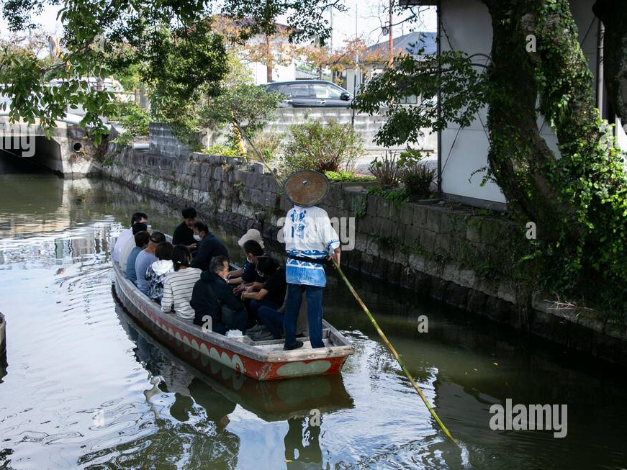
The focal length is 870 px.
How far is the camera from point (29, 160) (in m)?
38.8

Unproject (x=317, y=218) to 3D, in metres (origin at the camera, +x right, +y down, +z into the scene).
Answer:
(0.04, -0.17, 8.92)

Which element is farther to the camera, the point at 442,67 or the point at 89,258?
the point at 89,258

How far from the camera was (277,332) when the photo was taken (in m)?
9.48

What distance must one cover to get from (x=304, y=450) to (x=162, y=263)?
384 centimetres

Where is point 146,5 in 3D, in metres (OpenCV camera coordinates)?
(-2.52, -3.47, 13.28)

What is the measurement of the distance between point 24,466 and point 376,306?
6.60 metres

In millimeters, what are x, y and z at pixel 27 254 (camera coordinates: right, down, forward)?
(-5675, 388, 17295)

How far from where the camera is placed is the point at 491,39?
42.2ft

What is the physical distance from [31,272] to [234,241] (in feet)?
16.4

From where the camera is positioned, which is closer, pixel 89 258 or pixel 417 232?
pixel 417 232

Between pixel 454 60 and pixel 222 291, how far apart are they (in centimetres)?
445

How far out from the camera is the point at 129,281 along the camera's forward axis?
468 inches

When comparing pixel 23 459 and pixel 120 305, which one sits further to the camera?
pixel 120 305

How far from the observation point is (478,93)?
11.2m

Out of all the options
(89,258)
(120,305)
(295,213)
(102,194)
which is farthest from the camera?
(102,194)

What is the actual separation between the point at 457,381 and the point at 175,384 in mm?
3104

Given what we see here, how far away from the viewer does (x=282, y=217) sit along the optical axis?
60.8 feet

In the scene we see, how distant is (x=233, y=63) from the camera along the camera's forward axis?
23853 millimetres

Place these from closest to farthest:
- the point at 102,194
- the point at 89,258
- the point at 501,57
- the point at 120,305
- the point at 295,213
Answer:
the point at 295,213
the point at 501,57
the point at 120,305
the point at 89,258
the point at 102,194

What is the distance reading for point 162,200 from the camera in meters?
25.7

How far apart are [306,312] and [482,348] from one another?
2.66m

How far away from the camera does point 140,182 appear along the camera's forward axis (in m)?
28.1
